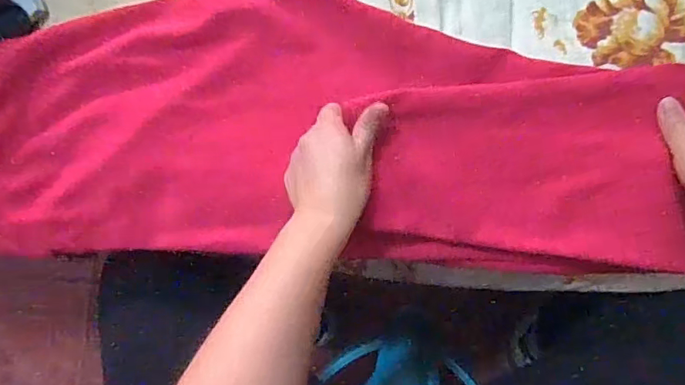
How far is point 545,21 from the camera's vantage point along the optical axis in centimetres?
45.4

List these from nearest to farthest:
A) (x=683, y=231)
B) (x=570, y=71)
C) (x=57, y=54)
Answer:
(x=683, y=231), (x=570, y=71), (x=57, y=54)

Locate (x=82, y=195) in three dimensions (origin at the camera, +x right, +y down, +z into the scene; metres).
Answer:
(-0.244, 0.004, 0.497)

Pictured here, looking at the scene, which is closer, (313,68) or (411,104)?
(411,104)

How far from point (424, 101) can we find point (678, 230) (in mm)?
227

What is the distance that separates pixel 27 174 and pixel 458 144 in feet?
1.317

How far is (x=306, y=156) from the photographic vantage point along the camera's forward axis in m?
0.421

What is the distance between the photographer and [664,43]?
0.432 m

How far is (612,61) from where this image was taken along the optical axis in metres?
0.440

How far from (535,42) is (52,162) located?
0.461 meters

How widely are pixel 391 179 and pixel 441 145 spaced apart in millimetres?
53

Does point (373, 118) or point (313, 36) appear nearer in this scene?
point (373, 118)

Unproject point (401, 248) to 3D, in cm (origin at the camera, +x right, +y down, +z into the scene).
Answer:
(5.3, 4.8, 43.7)

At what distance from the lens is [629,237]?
15.69 inches

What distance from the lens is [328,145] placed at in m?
0.413

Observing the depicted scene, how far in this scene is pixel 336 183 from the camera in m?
0.395

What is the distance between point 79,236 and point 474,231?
0.370 metres

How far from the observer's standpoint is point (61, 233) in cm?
50.1

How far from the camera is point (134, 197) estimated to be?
494 millimetres

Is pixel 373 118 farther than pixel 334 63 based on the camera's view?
No

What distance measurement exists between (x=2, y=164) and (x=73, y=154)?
6.6 cm

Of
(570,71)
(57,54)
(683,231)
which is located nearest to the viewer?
(683,231)

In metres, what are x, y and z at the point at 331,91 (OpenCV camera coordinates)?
(-0.009, -0.097, 0.493)
